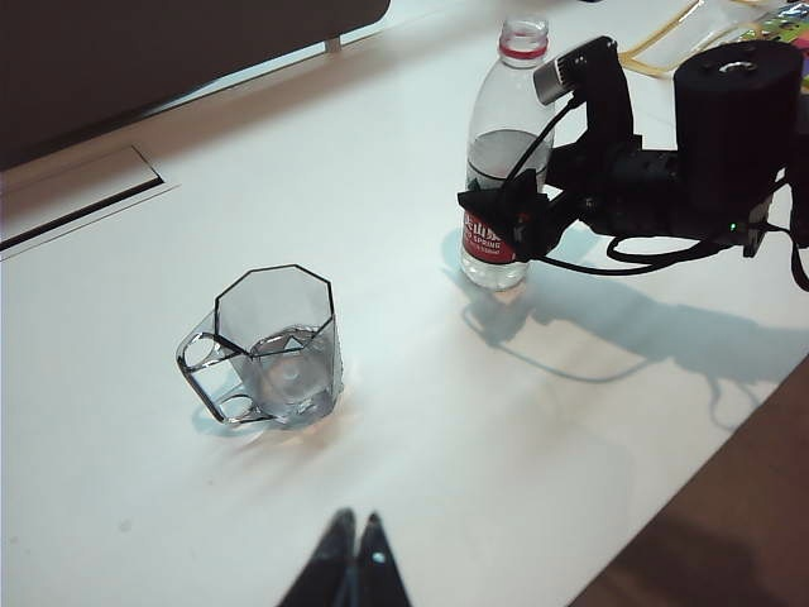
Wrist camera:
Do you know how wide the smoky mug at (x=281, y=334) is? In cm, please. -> 10.4
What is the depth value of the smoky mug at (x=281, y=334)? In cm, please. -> 44.8
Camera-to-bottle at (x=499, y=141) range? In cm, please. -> 41.1
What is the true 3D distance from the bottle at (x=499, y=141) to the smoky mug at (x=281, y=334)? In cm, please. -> 22.0
